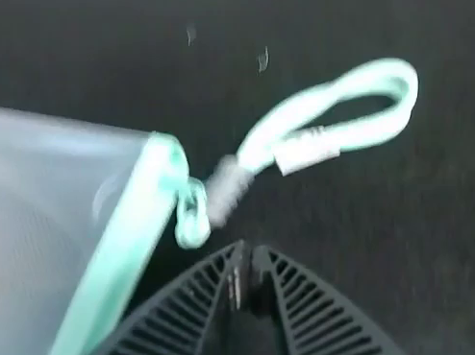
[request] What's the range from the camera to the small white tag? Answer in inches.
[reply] 8.8
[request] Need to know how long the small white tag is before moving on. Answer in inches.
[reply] 1.2
